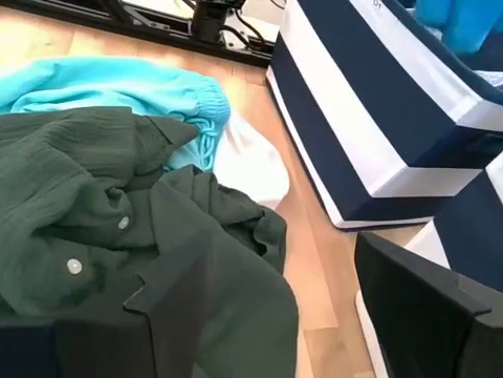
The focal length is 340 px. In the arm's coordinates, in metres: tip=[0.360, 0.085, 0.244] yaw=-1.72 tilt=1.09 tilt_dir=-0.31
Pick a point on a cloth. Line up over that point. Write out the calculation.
Cloth: pixel (48, 194)
Going straight down, the gripper lands: below the picture
Error right in the picture ~ -0.127 m
Error up in the picture ~ 0.101 m
Picture right, in the arm's axes = (cos(yaw), sin(yaw)) = (cos(-1.72), sin(-1.72)) = (-0.149, -0.989)
Picture up, in the arm's axes = (-sin(yaw), cos(yaw)) = (0.989, -0.149)
Move = error right * picture right + error up * picture up = -0.127 * (-0.149, -0.989) + 0.101 * (0.989, -0.149) = (0.119, 0.111) m
Target = tip + move = (0.360, 0.085) + (0.119, 0.111) = (0.479, 0.196) m
Length of the move = sqrt(0.119**2 + 0.111**2) = 0.163 m
Lined up already (within 0.02 m)? 0.163 >= 0.02, so no
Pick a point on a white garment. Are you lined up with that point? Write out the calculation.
White garment: pixel (250, 171)
Going straight down, the gripper lands: below the picture
Error right in the picture ~ 0.050 m
Error up in the picture ~ 0.248 m
Picture right, in the arm's axes = (cos(yaw), sin(yaw)) = (cos(-1.72), sin(-1.72)) = (-0.149, -0.989)
Picture up, in the arm's axes = (-sin(yaw), cos(yaw)) = (0.989, -0.149)
Move = error right * picture right + error up * picture up = 0.050 * (-0.149, -0.989) + 0.248 * (0.989, -0.149) = (0.238, -0.086) m
Target = tip + move = (0.360, 0.085) + (0.238, -0.086) = (0.598, -0.001) m
Length of the move = sqrt(0.238**2 + (-0.086)**2) = 0.253 m
Lined up (within 0.02 m)? 0.253 >= 0.02, so no
